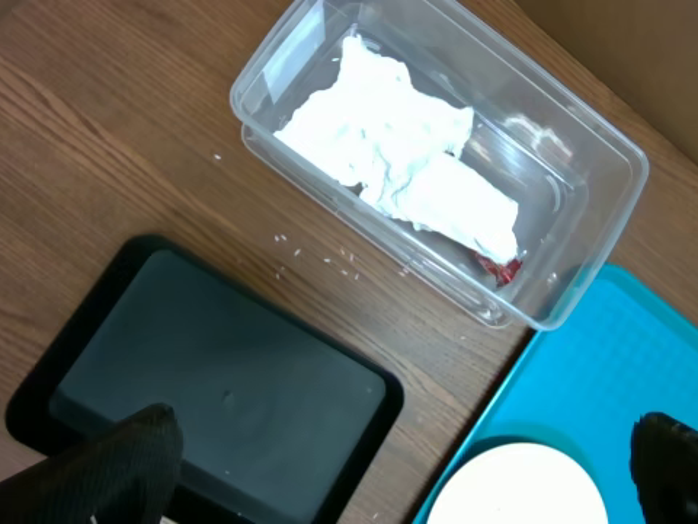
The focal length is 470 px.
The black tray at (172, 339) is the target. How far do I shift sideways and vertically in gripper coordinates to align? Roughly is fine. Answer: 21 centimetres left; 17 centimetres down
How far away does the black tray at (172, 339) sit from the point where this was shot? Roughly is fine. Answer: 41 centimetres
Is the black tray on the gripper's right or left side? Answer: Left
